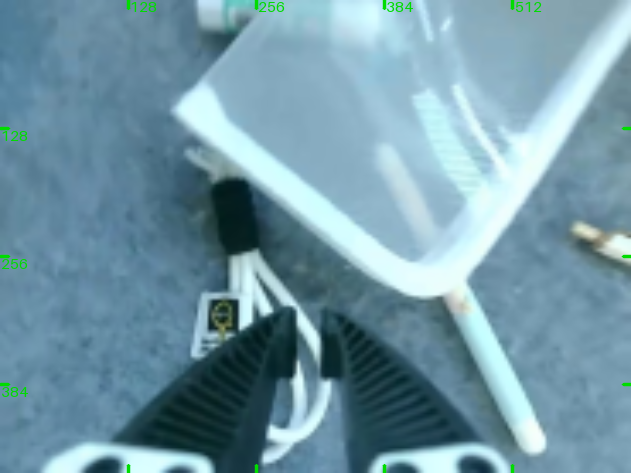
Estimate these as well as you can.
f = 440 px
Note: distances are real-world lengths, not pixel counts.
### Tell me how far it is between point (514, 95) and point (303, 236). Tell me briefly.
Point (514, 95) and point (303, 236) sit about 4.6 inches from each other.

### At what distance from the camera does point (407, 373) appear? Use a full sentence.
Seen from the camera, point (407, 373) lies at a depth of 3.9 inches.

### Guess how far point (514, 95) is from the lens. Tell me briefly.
The picture puts point (514, 95) at a depth of 8.1 inches.

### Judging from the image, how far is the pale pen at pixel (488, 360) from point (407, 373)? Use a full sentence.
The real-world distance between the pale pen at pixel (488, 360) and point (407, 373) is approximately 3.8 inches.

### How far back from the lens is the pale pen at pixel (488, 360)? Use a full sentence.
The distance from the camera to the pale pen at pixel (488, 360) is 7.2 inches.

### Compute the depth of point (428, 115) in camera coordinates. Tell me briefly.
Point (428, 115) sits 8.0 inches from the camera.

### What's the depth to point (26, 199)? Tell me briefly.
The z-distance from the camera to point (26, 199) is 7.7 inches.

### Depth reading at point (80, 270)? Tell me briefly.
Looking through the camera, point (80, 270) is about 7.5 inches away.

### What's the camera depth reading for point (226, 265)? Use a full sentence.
The estimated depth of point (226, 265) from the camera is 7.6 inches.

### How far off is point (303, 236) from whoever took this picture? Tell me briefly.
Point (303, 236) is at a depth of 7.7 inches.

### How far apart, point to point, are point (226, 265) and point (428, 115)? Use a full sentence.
The actual distance between point (226, 265) and point (428, 115) is close to 4.4 inches.

